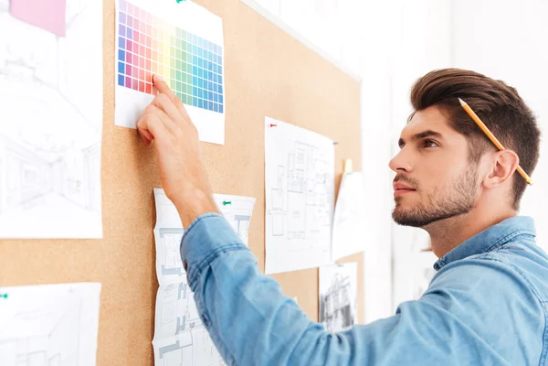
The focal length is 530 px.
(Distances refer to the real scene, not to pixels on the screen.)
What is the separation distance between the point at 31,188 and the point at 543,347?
0.73 meters

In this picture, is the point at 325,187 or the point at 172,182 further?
the point at 325,187

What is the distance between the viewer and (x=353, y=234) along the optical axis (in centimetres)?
151

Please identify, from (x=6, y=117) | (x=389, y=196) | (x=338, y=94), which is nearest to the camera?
(x=6, y=117)

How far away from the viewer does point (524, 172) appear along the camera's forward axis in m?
1.07

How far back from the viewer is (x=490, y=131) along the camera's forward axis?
1028 millimetres

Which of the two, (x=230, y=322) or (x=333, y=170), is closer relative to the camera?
(x=230, y=322)

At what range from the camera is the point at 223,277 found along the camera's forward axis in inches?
26.6

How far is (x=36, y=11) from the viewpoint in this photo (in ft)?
2.04

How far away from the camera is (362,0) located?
1.69m

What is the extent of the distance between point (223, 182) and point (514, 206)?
1.93ft

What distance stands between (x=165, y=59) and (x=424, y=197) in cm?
55

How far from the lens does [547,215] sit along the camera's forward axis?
1.96 meters

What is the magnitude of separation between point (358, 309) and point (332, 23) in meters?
0.85

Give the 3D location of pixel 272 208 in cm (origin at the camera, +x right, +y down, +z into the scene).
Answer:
(0, 5, 110)

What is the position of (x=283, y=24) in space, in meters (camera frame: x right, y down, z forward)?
(0.02, -0.35, 1.17)

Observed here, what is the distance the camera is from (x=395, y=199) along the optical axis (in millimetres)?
1070

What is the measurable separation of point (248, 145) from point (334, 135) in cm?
47

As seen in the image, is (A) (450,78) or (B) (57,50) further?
(A) (450,78)

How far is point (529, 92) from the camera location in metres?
2.01

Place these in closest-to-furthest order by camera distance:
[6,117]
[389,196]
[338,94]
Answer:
[6,117], [338,94], [389,196]

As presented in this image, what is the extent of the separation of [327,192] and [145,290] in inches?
27.5

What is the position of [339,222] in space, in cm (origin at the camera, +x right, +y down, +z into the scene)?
(18, 11, 143)
